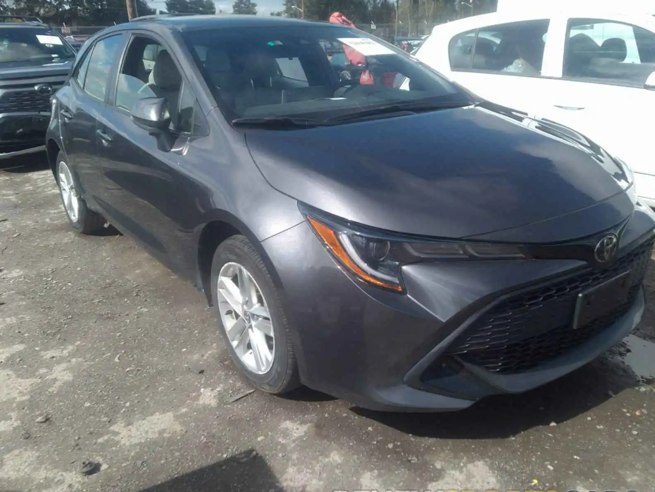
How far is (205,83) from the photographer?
3016 mm

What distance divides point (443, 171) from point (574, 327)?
2.58ft

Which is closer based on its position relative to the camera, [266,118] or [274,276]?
[274,276]

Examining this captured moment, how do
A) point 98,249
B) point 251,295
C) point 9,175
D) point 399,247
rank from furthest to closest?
point 9,175, point 98,249, point 251,295, point 399,247

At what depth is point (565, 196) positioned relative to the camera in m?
2.40

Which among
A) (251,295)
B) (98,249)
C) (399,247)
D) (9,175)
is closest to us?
(399,247)

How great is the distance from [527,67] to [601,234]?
3.30 m

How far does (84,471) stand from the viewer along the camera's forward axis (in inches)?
97.6

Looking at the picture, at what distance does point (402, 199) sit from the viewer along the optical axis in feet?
7.42

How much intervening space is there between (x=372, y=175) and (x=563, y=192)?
30.1 inches

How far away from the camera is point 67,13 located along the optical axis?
54.6 metres

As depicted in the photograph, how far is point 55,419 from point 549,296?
7.25 ft

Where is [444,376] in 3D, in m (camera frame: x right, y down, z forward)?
(0.42, 0.47, 2.22)

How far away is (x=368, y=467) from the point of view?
7.85 feet

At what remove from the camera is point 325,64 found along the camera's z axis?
11.6 feet

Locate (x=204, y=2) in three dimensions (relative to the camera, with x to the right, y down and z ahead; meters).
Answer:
(-11.61, -23.00, 58.13)

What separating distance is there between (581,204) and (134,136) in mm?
2421

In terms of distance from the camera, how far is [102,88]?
13.4 ft

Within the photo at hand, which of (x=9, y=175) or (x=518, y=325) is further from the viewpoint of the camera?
(x=9, y=175)

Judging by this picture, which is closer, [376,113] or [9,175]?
[376,113]

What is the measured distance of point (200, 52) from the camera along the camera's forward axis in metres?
3.20

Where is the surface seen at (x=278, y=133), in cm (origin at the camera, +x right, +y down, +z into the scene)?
(-22, -50, 276)

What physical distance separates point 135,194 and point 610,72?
11.9 ft
